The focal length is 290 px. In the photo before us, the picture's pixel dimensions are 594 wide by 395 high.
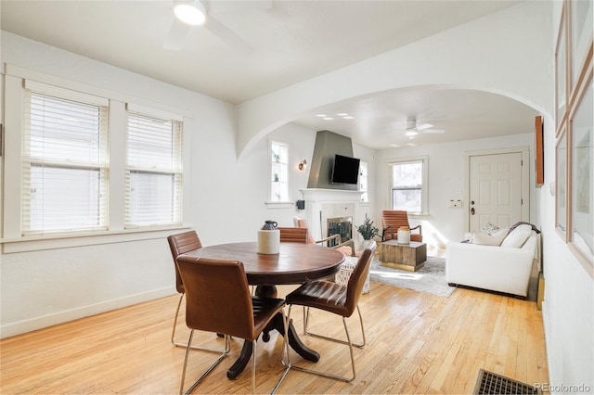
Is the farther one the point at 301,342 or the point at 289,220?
the point at 289,220

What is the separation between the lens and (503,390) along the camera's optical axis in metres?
1.76

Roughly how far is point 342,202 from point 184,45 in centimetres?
420

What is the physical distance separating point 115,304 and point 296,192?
3166mm

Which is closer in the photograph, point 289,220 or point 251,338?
point 251,338

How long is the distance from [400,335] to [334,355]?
0.69 metres

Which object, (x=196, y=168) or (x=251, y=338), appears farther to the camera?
(x=196, y=168)

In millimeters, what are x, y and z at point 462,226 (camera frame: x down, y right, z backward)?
(657, 3722, -6422)

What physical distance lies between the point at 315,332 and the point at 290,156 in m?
3.21

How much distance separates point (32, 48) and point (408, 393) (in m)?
3.99

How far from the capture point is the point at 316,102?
3131 mm

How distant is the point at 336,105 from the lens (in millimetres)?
3092

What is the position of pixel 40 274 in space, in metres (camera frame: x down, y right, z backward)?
(0.70, -2.33, -2.59)

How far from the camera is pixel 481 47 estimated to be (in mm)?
2133

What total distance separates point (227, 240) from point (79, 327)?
6.10ft

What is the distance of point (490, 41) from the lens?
2090 millimetres

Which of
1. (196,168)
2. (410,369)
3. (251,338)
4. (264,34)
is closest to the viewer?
(251,338)

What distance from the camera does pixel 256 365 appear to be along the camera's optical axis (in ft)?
6.56

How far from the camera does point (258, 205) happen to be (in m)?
4.48

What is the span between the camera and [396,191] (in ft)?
24.6

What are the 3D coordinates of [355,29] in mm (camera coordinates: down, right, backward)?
(-1348, 464, -2287)

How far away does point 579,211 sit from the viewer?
0.75 meters

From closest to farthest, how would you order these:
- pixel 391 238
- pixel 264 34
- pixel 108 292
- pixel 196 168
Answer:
pixel 264 34 → pixel 108 292 → pixel 196 168 → pixel 391 238
